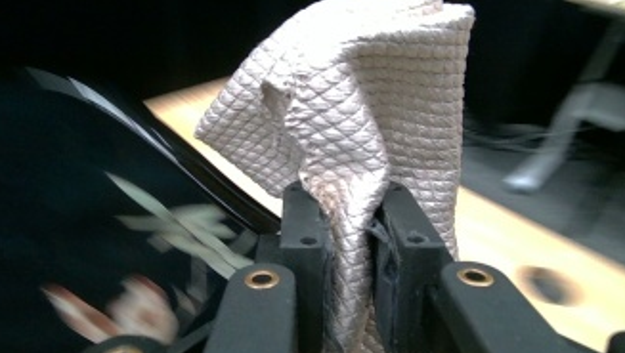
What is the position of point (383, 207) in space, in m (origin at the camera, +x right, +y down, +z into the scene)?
(0.015, 0.006, 0.088)

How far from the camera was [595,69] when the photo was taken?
5.130 feet

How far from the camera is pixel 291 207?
0.290 ft

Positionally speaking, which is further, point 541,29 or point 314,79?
point 541,29

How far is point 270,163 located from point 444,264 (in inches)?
2.09

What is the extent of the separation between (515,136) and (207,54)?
144.5 centimetres

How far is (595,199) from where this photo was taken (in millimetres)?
1649

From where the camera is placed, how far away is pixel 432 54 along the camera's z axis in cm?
9.2

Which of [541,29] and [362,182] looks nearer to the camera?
[362,182]

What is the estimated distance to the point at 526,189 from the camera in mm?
1643

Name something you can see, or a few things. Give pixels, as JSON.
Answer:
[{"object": "crumpled white cloth", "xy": [371, 105]}]

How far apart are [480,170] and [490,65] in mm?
427

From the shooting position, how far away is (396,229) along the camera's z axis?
0.257 ft

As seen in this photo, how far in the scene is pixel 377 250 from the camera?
0.286ft

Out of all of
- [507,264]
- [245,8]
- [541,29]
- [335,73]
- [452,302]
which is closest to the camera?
[452,302]

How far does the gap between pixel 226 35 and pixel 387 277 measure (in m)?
1.406

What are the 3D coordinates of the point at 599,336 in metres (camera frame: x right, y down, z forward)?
(0.254, 0.142, 0.367)

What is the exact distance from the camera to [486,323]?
59 millimetres
